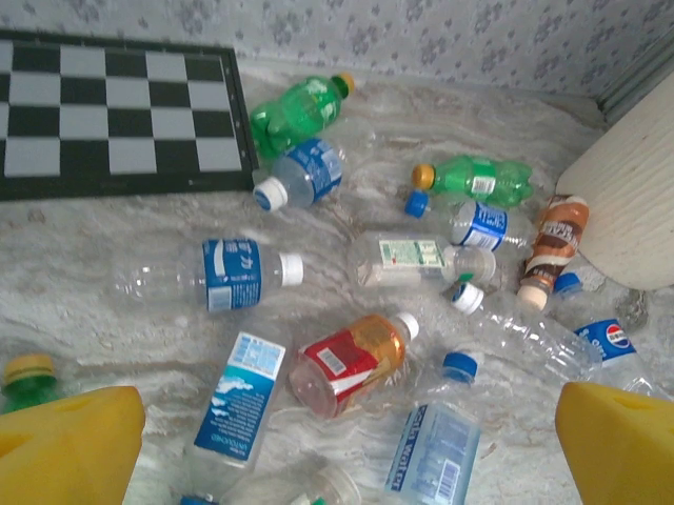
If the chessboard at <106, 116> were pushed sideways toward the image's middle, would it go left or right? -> right
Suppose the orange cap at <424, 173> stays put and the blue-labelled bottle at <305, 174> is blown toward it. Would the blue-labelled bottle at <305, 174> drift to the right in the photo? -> yes
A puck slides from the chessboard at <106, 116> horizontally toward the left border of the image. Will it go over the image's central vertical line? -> no
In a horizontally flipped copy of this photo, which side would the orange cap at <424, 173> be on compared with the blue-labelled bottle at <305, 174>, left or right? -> left
